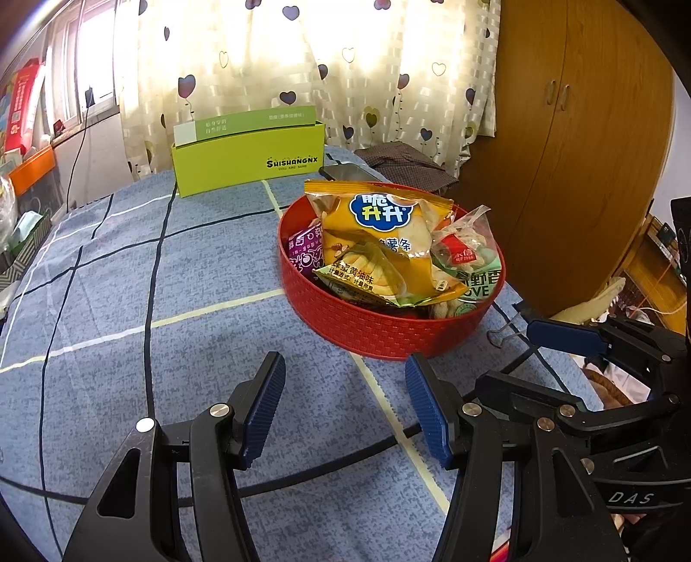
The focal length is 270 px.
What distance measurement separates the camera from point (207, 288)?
0.768ft

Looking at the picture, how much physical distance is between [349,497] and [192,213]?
0.388 m

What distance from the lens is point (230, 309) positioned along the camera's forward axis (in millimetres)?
220

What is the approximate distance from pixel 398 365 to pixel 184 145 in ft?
1.414

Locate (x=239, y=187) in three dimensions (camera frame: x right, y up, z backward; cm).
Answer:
(-17.3, 17.1, -39.4)

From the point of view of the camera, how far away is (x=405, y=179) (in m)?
0.631

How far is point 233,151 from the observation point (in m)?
0.364

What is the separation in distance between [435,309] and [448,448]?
0.469 feet

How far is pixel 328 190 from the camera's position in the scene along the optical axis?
0.178 metres

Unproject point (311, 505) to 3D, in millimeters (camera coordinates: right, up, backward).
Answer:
(-19, -128, -119)

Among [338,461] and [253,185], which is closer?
[338,461]

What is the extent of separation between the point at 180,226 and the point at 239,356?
230 mm

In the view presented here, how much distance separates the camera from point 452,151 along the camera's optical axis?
82.9 centimetres

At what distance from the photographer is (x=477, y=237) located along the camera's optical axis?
181 millimetres

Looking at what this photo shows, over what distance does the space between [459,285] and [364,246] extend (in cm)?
6.7

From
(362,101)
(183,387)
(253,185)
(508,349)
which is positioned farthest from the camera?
(362,101)

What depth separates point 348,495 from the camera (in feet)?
0.412

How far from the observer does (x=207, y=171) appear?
0.366m

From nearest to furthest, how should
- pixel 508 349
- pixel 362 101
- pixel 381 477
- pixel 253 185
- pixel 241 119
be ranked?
1. pixel 381 477
2. pixel 508 349
3. pixel 241 119
4. pixel 253 185
5. pixel 362 101

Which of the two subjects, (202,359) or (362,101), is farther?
(362,101)

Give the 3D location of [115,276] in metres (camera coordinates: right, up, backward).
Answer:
(-0.276, 0.017, -0.234)

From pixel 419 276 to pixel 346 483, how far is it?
13.4 cm

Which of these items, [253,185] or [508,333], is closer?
[508,333]
